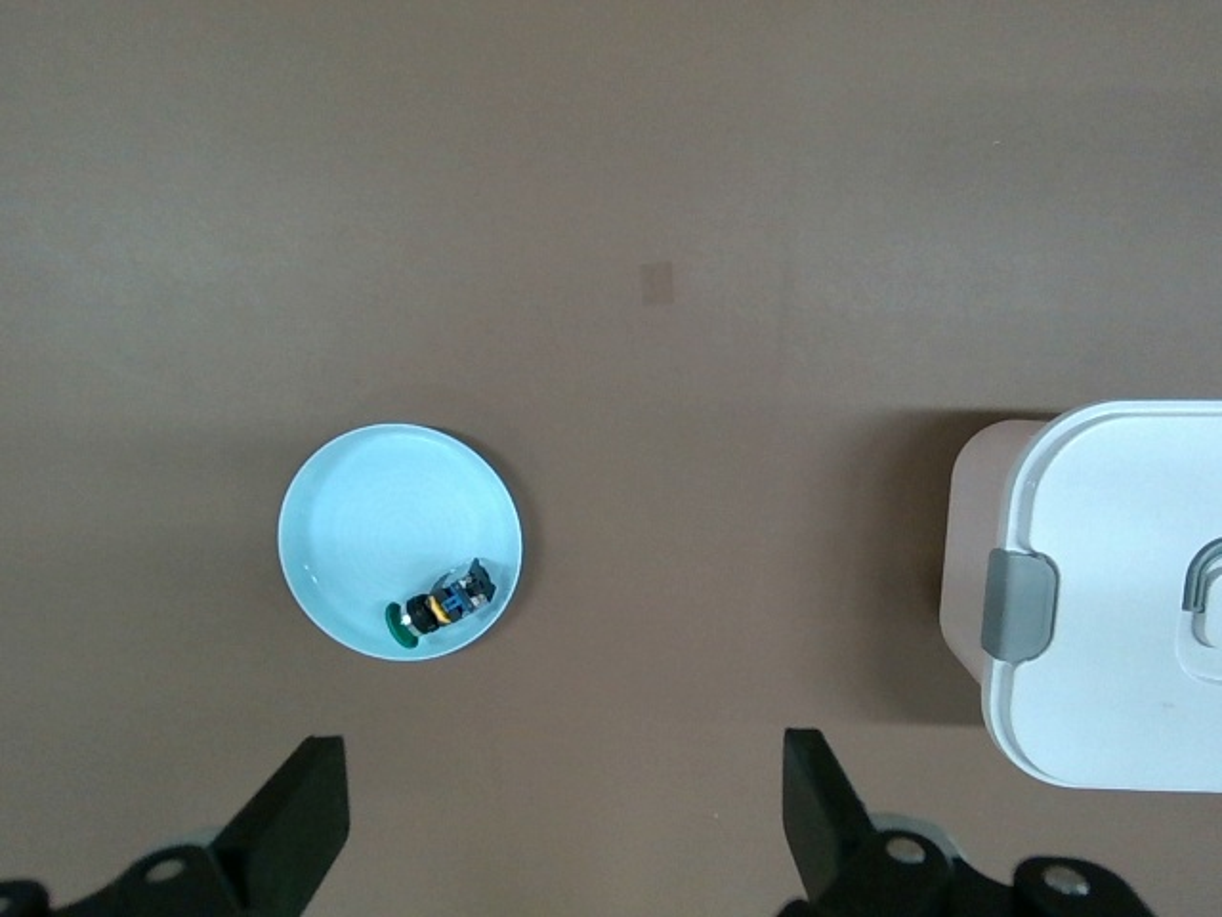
Input: Suppose two copies of the blue plate @ (x=365, y=526) slid sideways at the same speed in opposite directions. Which way, right or left, is the one that exits the photo first going? Answer in JSON.
Output: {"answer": "left"}
Input: Say the blue plate @ (x=365, y=526) is blown rightward. Does it drift toward the middle or the edge of the image? Answer in JSON.
Output: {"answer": "the middle"}
